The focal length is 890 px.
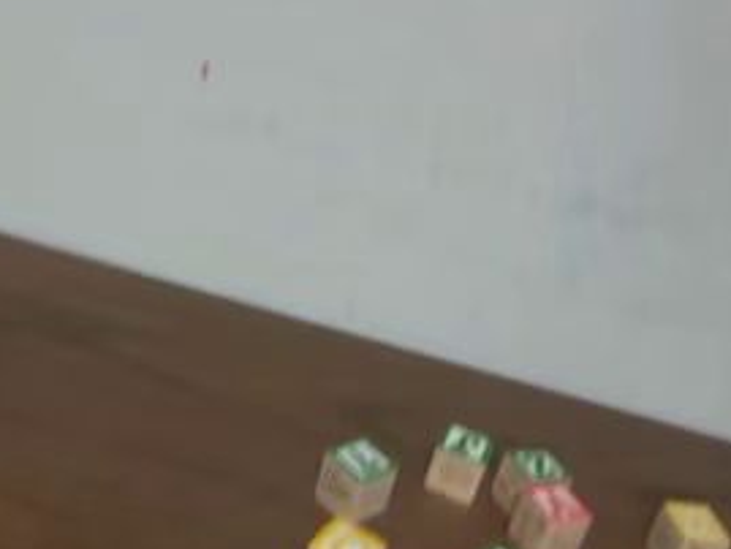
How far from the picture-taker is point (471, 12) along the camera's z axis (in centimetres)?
57.5

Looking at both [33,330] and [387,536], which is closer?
[387,536]

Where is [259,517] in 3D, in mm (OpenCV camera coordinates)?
(-57, 129, 471)

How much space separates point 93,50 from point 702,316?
1.549ft

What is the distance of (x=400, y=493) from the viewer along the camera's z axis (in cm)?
51.9

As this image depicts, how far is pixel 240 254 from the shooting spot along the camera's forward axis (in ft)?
2.182

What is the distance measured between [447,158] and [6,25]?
1.084 ft

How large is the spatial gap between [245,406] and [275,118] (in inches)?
8.01

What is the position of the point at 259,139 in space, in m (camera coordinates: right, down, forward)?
(-0.077, -0.096, 0.628)

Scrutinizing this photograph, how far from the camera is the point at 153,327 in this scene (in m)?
0.614

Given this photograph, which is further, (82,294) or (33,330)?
(82,294)

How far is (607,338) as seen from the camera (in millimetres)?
654

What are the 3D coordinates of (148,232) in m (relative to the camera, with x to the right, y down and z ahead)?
(-0.167, -0.032, 0.668)

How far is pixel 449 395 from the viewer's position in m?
0.629

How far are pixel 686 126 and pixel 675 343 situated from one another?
0.523 feet

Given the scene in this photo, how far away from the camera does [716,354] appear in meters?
0.647

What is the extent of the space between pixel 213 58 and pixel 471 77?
0.179 metres

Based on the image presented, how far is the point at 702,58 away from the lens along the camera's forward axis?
56.9 cm

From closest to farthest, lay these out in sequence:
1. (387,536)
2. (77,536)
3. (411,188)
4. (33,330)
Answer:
(77,536) → (387,536) → (33,330) → (411,188)

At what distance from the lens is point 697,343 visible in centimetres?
64.5

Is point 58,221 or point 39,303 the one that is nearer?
point 39,303

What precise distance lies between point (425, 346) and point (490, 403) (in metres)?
0.070

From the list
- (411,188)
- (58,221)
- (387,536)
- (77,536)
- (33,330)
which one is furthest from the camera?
(58,221)
